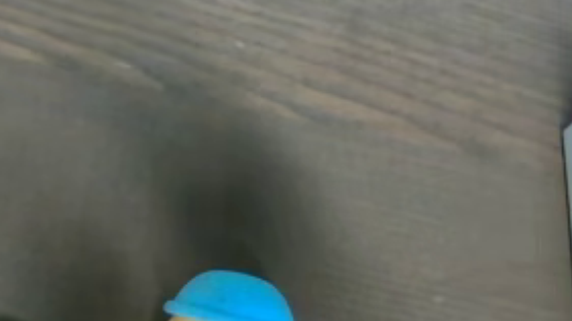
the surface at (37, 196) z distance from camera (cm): 29.5
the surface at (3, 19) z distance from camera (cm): 33.5
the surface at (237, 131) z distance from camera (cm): 33.7
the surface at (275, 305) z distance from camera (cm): 25.8
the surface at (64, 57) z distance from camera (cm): 33.2
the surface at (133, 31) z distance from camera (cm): 35.0
